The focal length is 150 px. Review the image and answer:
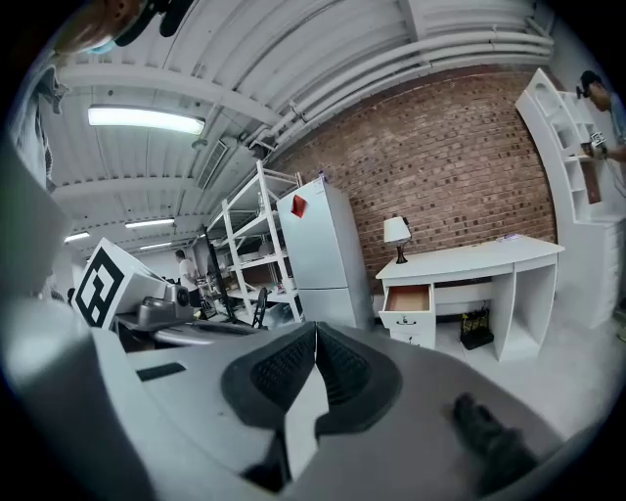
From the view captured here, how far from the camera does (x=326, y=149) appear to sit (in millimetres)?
1649

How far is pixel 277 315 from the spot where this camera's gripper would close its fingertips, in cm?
185.0

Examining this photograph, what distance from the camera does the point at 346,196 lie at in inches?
59.58

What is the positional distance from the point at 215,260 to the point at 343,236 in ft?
6.636

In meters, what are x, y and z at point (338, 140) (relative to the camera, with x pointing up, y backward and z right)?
(1.295, -1.536, 0.262)

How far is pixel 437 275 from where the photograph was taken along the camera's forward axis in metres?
0.747

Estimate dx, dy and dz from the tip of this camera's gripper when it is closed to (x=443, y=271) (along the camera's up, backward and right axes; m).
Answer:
(-0.079, -0.573, 0.722)

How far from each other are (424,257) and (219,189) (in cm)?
349.6

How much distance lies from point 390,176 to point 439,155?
53.2cm

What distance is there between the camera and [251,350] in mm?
59

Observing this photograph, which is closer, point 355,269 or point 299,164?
point 355,269

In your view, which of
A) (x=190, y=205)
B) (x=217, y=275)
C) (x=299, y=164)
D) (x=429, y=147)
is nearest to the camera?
(x=429, y=147)

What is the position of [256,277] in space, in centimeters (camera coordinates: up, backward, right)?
(-60.0, -286.7, -123.4)

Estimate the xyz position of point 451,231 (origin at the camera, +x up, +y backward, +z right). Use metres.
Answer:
(0.154, -1.077, 1.235)

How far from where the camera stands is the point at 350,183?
156.7 centimetres

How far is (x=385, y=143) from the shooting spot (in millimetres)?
1265

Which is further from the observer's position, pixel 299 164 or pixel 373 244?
pixel 299 164

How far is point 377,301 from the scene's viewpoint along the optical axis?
1.570 metres

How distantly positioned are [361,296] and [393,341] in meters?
1.360

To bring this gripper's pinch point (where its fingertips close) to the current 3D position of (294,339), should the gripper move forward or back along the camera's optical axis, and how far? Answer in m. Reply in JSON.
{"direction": "back", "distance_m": 0.027}

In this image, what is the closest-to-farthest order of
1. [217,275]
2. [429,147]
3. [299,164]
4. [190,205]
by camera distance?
[429,147] → [299,164] → [217,275] → [190,205]

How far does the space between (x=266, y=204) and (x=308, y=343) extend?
1.440 meters

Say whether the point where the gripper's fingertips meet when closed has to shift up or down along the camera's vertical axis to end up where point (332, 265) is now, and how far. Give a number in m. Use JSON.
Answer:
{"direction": "down", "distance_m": 0.083}

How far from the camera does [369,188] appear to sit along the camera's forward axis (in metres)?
1.460

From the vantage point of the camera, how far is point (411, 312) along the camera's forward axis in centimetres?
70.0

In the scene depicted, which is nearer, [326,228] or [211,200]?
[326,228]

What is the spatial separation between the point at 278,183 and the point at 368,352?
1908mm
